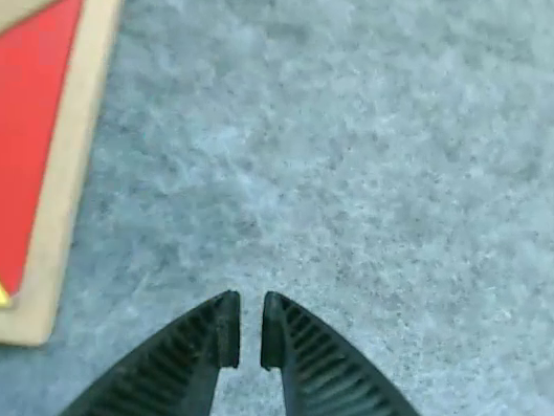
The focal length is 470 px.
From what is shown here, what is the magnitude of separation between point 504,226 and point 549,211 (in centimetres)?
1.8

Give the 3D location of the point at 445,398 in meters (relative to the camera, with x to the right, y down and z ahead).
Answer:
(0.058, 0.065, 0.162)

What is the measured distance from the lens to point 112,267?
0.493 feet

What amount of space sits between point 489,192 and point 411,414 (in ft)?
0.351

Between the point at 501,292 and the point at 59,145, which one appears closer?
the point at 59,145

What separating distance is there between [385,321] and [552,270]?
0.063 m

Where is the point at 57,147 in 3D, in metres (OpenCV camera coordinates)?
(-0.067, -0.018, 0.143)

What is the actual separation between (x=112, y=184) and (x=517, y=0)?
158mm

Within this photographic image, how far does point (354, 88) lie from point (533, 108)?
0.066 meters

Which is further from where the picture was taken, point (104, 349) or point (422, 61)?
point (422, 61)

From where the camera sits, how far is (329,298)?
0.159 meters

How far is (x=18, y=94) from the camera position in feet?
0.466

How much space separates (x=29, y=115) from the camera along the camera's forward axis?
142 mm

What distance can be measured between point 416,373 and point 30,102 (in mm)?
152

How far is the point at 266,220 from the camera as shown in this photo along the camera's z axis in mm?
157

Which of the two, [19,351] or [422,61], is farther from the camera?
[422,61]

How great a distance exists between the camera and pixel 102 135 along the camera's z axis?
0.504 feet

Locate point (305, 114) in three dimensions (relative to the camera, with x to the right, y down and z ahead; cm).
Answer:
(1.0, -3.2, 16.1)

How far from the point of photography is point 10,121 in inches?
5.56

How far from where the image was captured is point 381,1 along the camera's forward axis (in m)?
0.168

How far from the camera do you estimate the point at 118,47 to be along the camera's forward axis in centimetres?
15.6
